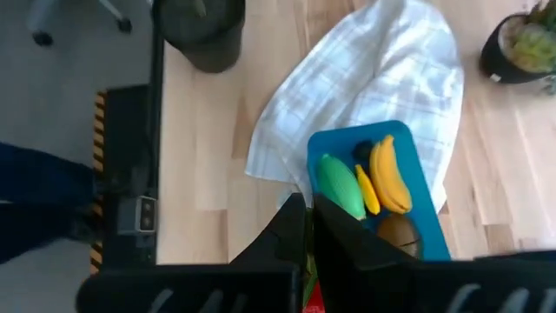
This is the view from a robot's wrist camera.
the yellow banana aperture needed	1.4 inches
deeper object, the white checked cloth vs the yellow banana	the white checked cloth
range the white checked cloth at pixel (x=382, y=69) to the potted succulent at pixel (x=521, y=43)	7.2 inches
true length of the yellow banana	3.5 inches
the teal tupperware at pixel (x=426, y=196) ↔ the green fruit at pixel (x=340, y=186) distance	3.9 inches
